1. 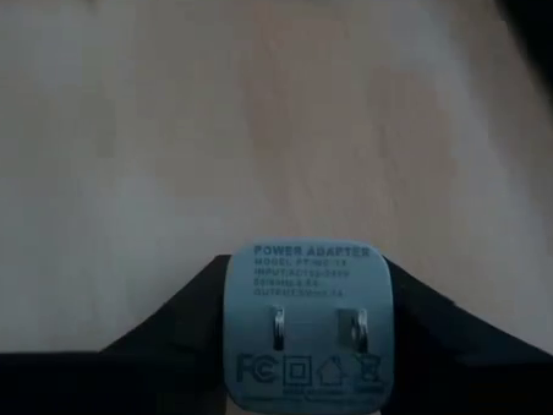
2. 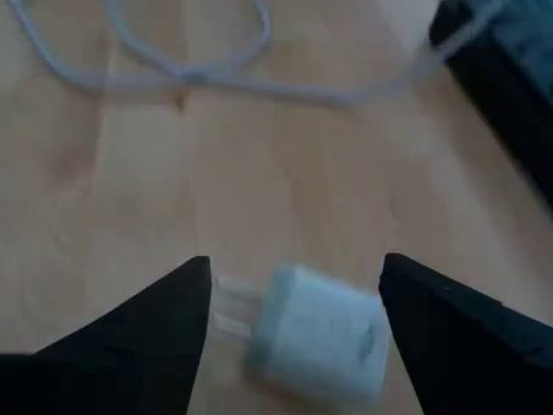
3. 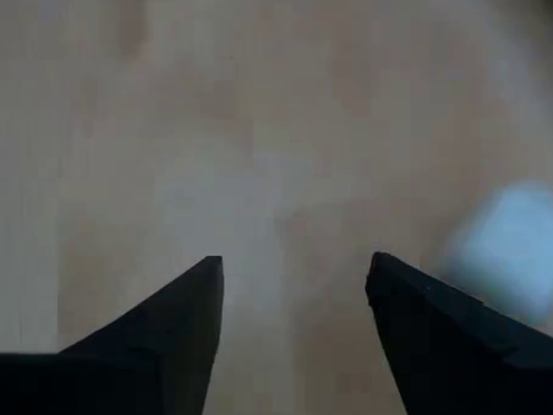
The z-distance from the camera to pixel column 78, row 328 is 0.14 m.
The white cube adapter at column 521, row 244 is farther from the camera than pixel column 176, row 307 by 0.06 m.
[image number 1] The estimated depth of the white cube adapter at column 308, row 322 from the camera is 0.08 m.
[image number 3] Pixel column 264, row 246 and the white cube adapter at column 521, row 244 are 0.09 m apart.
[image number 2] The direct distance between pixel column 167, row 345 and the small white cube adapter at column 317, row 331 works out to 0.07 m.
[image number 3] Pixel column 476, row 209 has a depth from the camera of 0.17 m.
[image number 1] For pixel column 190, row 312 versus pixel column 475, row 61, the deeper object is pixel column 475, row 61.
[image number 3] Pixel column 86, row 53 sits 0.19 m from the camera.
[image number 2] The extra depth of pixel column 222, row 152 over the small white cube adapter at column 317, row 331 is 0.06 m.
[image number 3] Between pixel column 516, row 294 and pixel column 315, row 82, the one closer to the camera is pixel column 516, row 294.
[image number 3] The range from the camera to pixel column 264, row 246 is 0.16 m.
